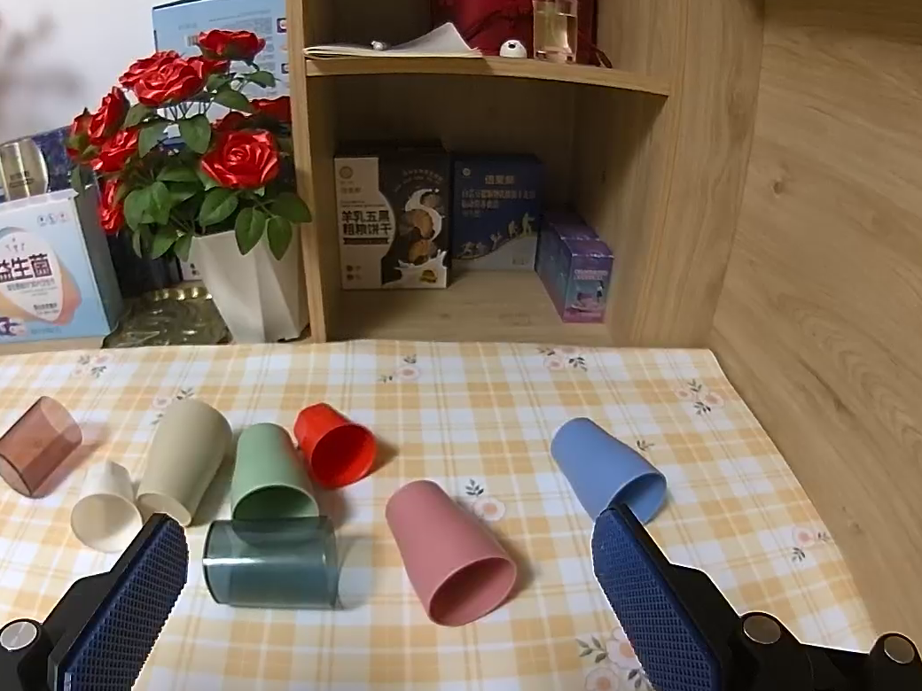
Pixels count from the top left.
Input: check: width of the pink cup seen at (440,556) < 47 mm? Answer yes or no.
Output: No.
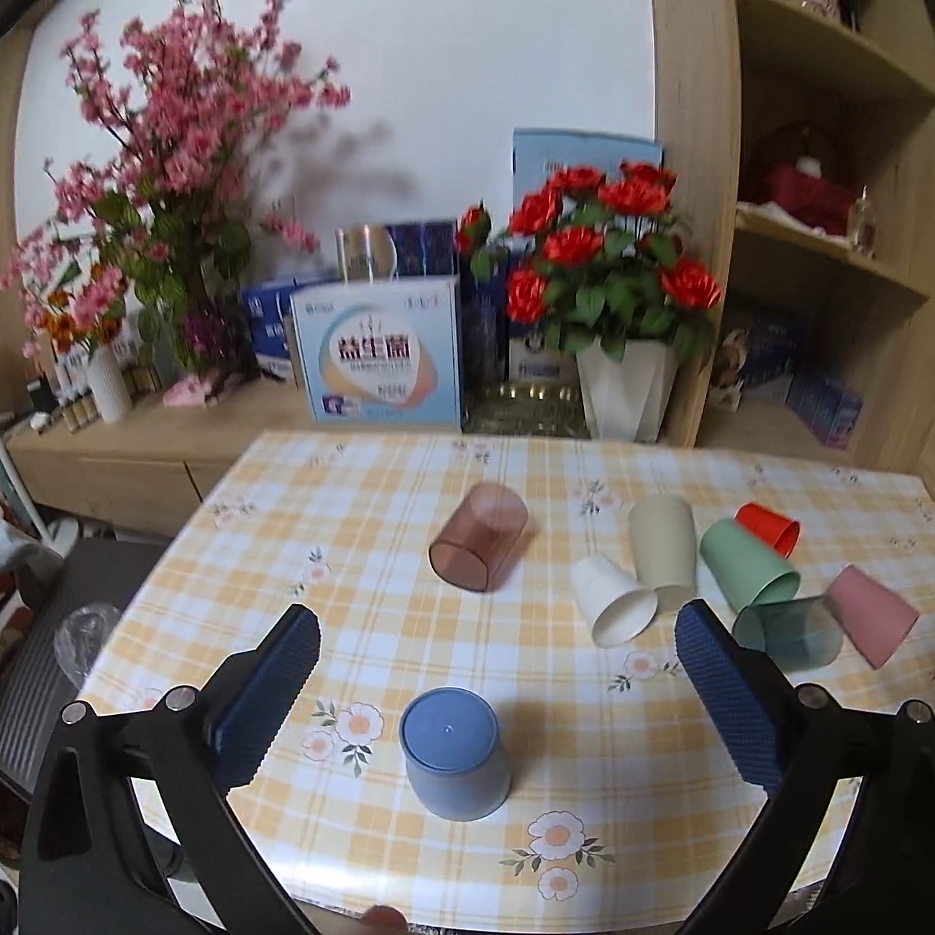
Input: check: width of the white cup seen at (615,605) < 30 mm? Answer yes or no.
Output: No.
